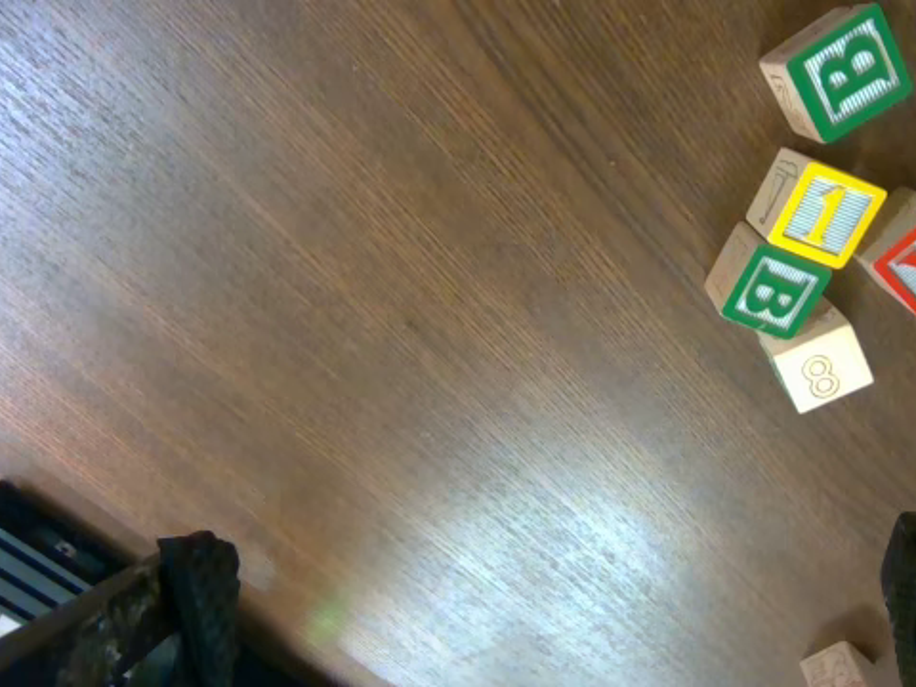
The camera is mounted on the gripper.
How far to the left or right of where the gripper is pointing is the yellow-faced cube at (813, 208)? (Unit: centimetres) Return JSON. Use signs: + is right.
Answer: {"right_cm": 9.2}
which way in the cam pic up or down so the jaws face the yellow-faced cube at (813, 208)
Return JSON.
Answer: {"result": "up"}
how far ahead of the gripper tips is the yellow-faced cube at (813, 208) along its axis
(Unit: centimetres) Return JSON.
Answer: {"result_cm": 13.7}
